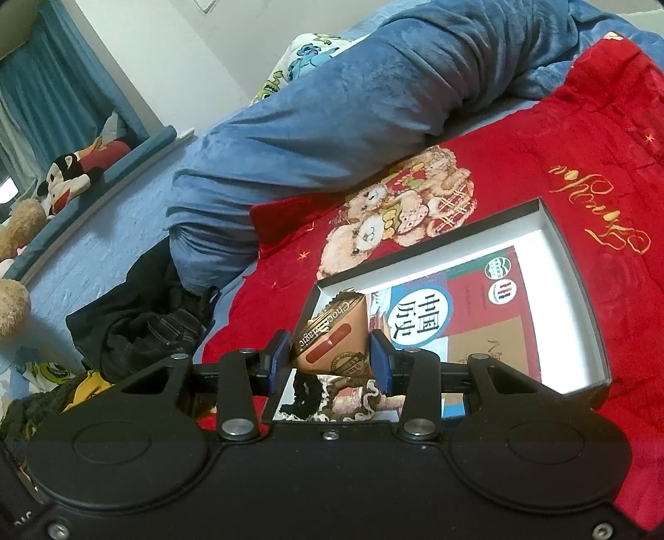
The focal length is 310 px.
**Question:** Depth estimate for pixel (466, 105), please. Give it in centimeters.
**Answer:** 59 cm

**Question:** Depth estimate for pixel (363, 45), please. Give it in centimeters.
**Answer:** 51 cm

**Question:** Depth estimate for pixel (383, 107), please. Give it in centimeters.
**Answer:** 54 cm

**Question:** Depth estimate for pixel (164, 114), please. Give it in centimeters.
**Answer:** 102 cm

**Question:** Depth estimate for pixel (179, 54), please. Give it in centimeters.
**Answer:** 107 cm

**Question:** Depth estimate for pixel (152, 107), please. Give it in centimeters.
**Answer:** 98 cm

